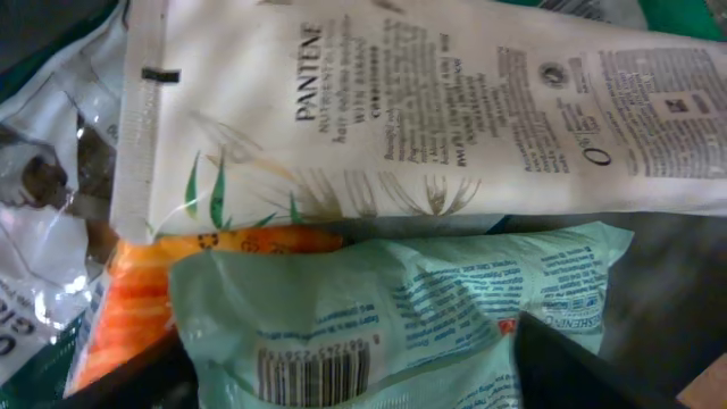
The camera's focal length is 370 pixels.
Suppose the printed barcode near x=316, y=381 and the orange packet near x=130, y=319 swapped spots. In the image, which side of the orange packet near x=130, y=319 would the printed barcode then be on: left or right? -> Left
Suppose the printed barcode stays put and the orange packet near x=130, y=319 gets nudged away from it. Seen from the camera, does the orange packet near x=130, y=319 slide left or right? -> Left
